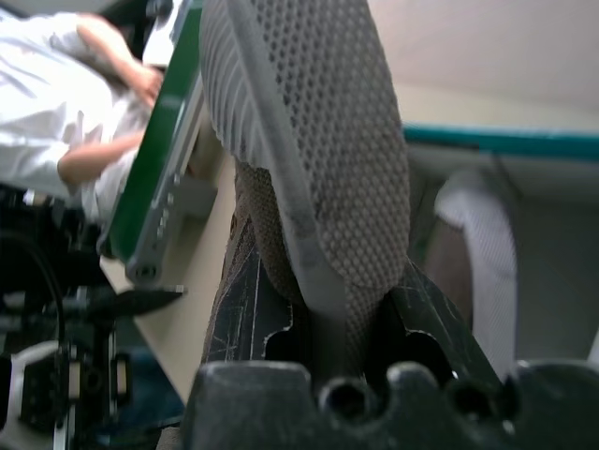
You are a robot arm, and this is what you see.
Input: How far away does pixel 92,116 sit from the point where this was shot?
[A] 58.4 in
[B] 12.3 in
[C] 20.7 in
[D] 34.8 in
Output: D
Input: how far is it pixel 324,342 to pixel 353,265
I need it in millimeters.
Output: 15 mm.
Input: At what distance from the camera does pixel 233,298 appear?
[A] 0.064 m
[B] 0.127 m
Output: A
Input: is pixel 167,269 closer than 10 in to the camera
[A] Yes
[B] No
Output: B
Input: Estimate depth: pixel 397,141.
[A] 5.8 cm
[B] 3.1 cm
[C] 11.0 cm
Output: A
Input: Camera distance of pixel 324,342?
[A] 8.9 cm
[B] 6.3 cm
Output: B
